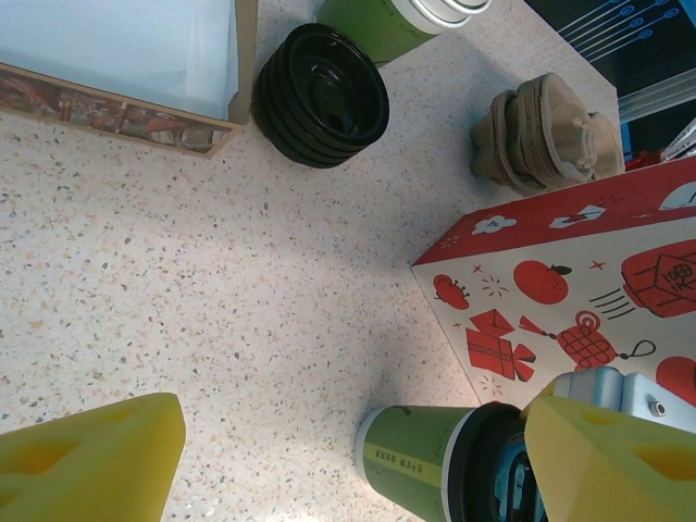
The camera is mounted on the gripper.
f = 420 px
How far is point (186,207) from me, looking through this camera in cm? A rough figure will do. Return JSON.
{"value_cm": 27}

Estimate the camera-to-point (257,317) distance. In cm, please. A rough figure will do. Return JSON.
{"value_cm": 29}

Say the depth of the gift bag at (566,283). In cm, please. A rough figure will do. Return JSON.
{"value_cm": 29}

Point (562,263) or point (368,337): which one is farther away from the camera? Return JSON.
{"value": "point (368,337)"}

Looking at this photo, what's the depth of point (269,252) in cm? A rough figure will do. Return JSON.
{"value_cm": 30}

